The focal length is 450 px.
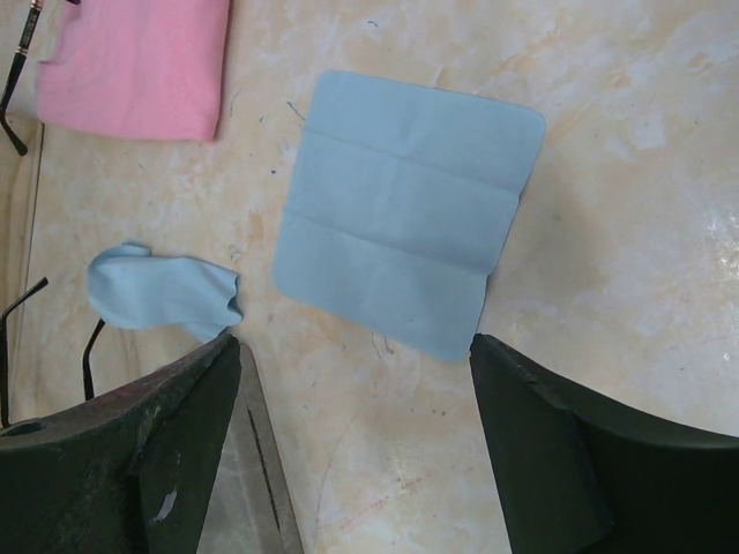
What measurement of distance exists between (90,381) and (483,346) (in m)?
0.39

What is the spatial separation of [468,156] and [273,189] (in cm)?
12.7

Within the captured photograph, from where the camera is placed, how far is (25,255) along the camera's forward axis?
432 millimetres

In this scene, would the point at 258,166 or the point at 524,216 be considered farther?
the point at 258,166

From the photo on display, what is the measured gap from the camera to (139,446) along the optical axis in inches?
3.20

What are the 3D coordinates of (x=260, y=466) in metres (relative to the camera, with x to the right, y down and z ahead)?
(-0.068, 0.116, 0.280)

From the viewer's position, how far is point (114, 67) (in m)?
0.33

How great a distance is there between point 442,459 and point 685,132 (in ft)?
0.63

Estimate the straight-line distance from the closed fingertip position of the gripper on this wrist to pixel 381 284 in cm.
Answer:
10.6

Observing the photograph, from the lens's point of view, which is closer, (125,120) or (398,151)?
(398,151)

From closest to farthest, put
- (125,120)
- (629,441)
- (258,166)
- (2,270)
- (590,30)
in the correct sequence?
(629,441) < (590,30) < (258,166) < (125,120) < (2,270)

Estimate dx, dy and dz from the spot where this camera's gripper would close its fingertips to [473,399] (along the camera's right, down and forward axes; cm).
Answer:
(5.8, 4.1, 8.4)

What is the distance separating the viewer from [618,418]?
79 mm

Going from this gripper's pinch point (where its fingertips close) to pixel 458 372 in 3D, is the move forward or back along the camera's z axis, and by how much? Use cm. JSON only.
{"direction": "forward", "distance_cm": 8.7}

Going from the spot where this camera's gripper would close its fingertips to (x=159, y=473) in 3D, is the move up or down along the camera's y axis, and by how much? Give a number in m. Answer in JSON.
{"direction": "down", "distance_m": 0.018}

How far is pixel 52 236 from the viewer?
0.41m

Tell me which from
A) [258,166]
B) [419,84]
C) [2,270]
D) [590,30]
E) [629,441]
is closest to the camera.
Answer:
[629,441]

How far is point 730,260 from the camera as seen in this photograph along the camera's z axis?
0.587 feet

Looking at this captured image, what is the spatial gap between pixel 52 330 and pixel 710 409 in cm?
50.1

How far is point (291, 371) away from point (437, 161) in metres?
0.16

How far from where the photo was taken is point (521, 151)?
0.21m

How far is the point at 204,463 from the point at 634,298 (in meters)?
0.18

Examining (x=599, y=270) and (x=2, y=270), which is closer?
(x=599, y=270)

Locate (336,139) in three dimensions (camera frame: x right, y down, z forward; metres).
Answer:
(-0.019, -0.082, 0.262)

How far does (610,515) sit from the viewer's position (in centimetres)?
6.7

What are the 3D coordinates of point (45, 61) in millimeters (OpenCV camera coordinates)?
(-267, -181, 369)

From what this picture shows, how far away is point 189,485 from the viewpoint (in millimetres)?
105
